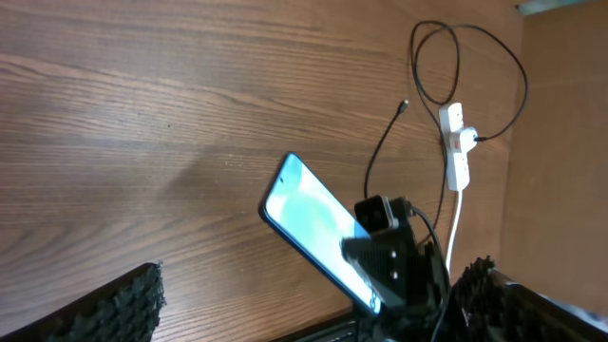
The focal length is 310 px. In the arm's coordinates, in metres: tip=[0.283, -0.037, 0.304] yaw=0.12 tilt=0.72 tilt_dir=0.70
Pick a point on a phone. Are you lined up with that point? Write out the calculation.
Phone: at (302, 210)
Going straight down, the gripper lands at: (137, 180)
Offset right in the picture: about 0.094 m
Offset up in the picture: about -0.012 m
Picture right, in the arm's axes = (cos(yaw), sin(yaw)) = (cos(0.12), sin(0.12)) = (0.993, 0.120)
Picture up, in the arm's axes = (-sin(yaw), cos(yaw)) = (-0.120, 0.993)
Move = offset right * picture right + offset up * picture up = 0.094 * (0.993, 0.120) + (-0.012) * (-0.120, 0.993) = (0.095, -0.001) m
New position = tip + move = (0.283, -0.037) + (0.095, -0.001) = (0.378, -0.038) m
Distance to move = sqrt(0.095^2 + (-0.001)^2) = 0.095 m
Lined up (within 0.02 m)? 0.095 >= 0.02, so no
